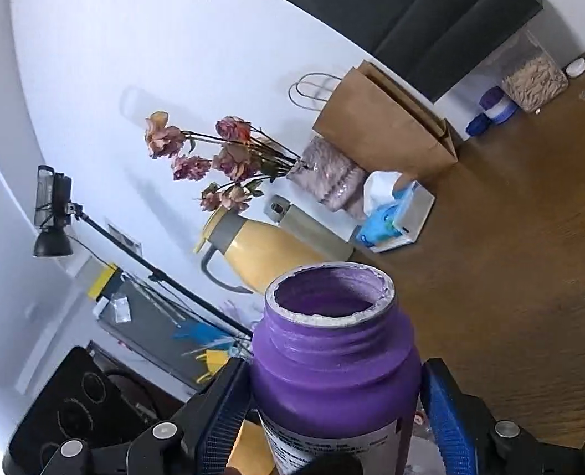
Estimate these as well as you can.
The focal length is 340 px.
Find the depth of the bottle @ (335,380). [cm] No need to be exact.
Answer: 9
Where along the depth axis is point (153,199), counting from the camera (cm)? No need to be exact.
Answer: 149
Depth to point (390,393), please. [cm] No need to be exact.
Answer: 9
Does point (389,461) lie beyond 24 centimetres of the camera? Answer yes or no.
Answer: no
Depth reading at point (497,258) (cm)? No need to be exact.
Answer: 31
